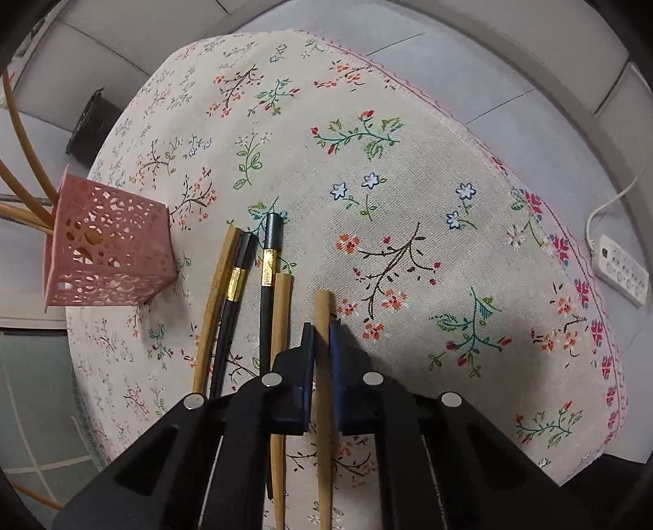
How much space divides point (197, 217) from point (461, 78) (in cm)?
55.6

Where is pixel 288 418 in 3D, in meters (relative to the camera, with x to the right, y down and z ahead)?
(-0.010, 0.045, 0.066)

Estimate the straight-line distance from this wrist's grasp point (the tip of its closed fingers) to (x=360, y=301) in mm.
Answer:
29

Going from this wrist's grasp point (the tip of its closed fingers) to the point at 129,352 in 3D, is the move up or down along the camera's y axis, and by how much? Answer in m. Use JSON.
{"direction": "down", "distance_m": 0.047}

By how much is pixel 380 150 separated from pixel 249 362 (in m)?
0.140

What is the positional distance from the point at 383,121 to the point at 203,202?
0.132 metres

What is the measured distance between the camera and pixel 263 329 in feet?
0.434

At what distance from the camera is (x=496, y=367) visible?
9.3cm

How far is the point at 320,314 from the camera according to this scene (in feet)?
0.401

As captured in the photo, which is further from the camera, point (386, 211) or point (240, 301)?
point (240, 301)

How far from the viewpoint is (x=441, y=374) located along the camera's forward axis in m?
0.103

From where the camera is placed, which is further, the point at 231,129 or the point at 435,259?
the point at 231,129

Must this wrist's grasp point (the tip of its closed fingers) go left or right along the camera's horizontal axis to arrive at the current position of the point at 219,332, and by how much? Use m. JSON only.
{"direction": "left", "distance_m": 0.064}

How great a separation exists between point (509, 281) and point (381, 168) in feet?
0.279

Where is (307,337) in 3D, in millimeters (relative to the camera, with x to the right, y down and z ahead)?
(-7, 30, 109)

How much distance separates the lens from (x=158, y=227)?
0.165 meters

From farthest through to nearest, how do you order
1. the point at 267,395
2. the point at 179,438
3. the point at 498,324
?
the point at 498,324
the point at 267,395
the point at 179,438

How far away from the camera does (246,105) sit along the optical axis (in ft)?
0.531

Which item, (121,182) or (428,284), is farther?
(121,182)

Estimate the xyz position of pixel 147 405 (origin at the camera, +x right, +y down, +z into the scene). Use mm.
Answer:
(-172, 134, 175)

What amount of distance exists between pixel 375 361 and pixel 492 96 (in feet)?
1.803

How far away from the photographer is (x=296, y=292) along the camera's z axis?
0.132m

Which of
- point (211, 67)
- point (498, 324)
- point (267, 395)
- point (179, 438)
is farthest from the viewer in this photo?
point (211, 67)

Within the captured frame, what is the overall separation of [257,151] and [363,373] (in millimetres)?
147

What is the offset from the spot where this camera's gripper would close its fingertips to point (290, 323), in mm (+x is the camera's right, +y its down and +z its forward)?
(-18, -8, 3)

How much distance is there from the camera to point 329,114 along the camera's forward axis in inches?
5.23

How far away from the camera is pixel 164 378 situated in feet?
0.542
